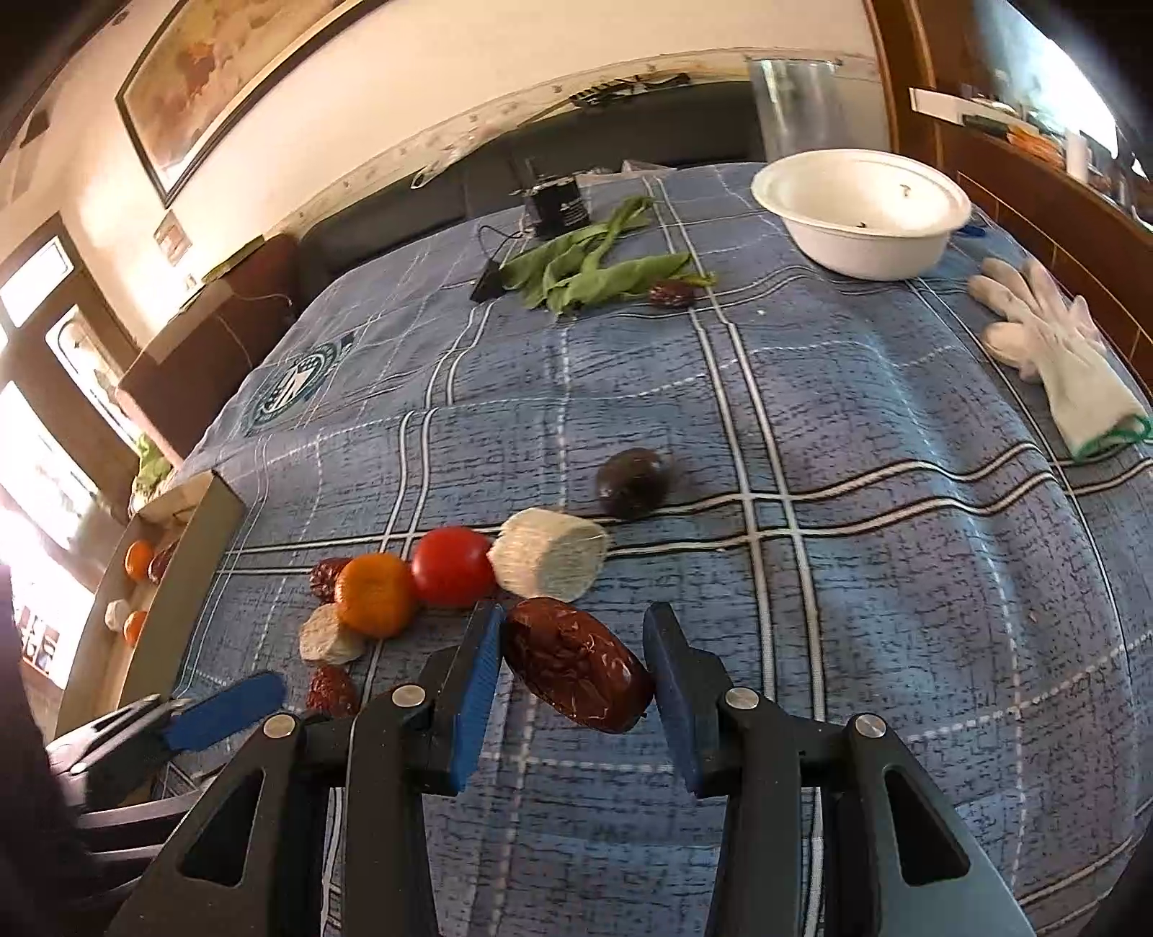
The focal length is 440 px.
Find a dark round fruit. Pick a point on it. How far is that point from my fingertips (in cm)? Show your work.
Where the fingertips would meet: at (573, 619), depth: about 12.9 cm
Dark round fruit: at (632, 472), depth: about 15.0 cm
Forward = object depth - fingertip depth = 15.0 - 12.9 = 2.1 cm
Right of the fingertips: about 2.0 cm
Down from the fingertips: about -4.5 cm
Distance = sqrt(forward^2 + right^2 + down^2) = sqrt(2.1^2 + 2.0^2 + (-4.5)^2) = 5.4 cm
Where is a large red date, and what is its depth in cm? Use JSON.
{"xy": [576, 673], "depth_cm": 10.4}
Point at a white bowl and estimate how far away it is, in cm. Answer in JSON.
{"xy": [860, 210], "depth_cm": 21.7}
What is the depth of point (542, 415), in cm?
19.7
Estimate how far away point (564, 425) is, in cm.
19.1
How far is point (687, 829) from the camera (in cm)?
9.0
